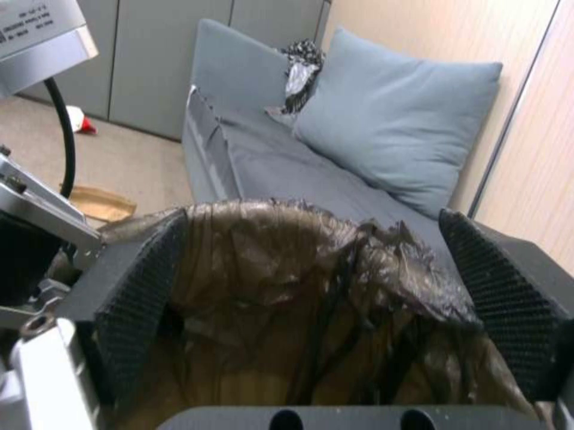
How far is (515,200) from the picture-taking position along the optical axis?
828mm

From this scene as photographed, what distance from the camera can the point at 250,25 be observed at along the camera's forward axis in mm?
1658

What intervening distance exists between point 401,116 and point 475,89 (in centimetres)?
22.1

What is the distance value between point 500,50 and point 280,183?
0.82 metres

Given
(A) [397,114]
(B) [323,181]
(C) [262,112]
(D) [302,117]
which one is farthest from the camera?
(C) [262,112]

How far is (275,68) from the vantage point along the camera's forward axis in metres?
1.62

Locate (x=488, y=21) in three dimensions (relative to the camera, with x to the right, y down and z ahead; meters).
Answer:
(0.655, -0.472, 0.935)

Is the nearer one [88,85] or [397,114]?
[397,114]

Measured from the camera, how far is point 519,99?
84.1cm

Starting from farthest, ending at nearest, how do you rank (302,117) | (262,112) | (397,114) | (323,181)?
(262,112) → (302,117) → (397,114) → (323,181)

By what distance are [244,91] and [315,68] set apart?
394mm

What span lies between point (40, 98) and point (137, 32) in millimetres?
533

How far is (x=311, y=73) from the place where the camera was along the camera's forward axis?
5.094ft

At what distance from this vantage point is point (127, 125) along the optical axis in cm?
161.8

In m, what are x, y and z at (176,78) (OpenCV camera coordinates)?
(-0.614, -0.571, 1.620)

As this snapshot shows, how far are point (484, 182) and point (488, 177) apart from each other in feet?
0.05

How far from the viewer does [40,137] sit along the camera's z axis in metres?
1.11

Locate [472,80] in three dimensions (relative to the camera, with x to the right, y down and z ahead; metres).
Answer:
(0.582, -0.316, 0.904)

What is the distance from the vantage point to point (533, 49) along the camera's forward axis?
2.698 ft

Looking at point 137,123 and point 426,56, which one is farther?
point 137,123

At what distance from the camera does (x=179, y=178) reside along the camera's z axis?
1280 millimetres

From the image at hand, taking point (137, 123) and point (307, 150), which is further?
point (137, 123)

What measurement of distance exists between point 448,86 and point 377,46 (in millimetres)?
306
